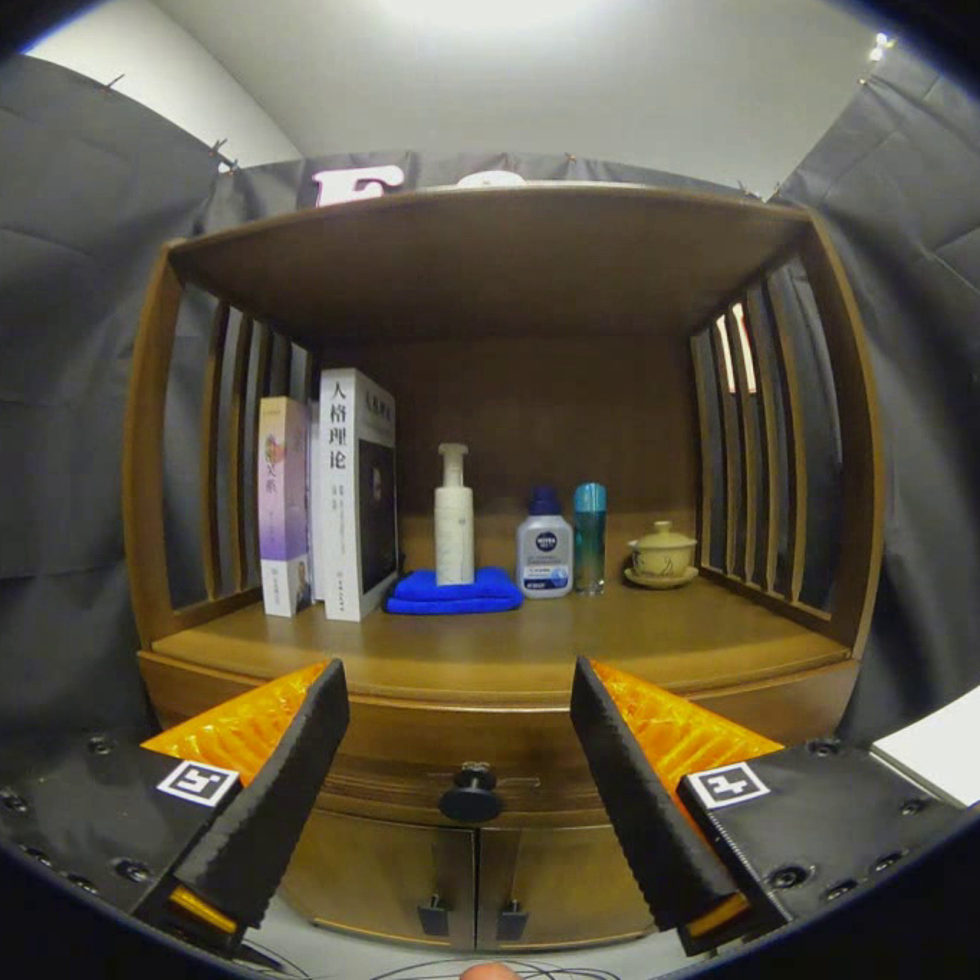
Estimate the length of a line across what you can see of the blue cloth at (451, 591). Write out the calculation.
Real span ~ 12.3 cm
Opposite edges: (392, 595), (516, 587)
Apparent span = sqrt((516 - 392)**2 + (595 - 587)**2) = 124 px
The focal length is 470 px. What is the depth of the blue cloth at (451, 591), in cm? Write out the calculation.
Depth = focal length * real span / apparent span = 470 * 12.3 / 124 = 46.6 cm
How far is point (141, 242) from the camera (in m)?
0.772
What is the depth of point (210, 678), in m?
0.268
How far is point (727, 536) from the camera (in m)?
0.492
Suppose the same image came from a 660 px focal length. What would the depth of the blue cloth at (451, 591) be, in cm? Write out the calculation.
Depth = focal length * real span / apparent span = 660 * 12.3 / 124 = 65.5 cm
